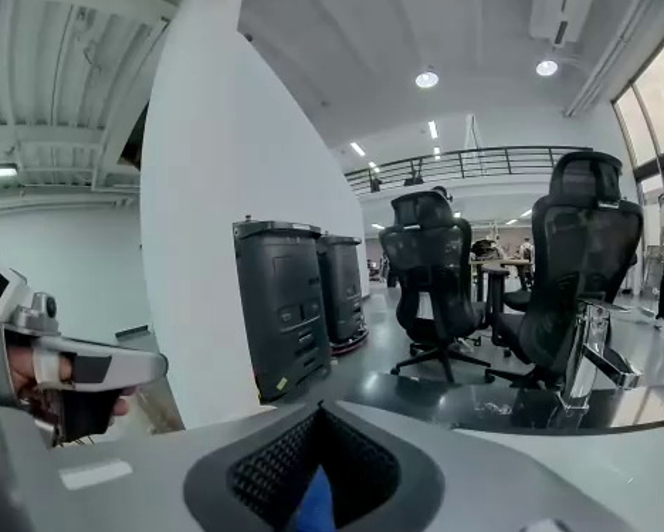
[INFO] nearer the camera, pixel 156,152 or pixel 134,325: pixel 156,152
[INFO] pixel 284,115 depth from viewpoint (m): 2.32
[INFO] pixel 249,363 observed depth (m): 0.67
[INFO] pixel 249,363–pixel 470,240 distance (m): 1.06
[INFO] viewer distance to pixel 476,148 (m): 4.97
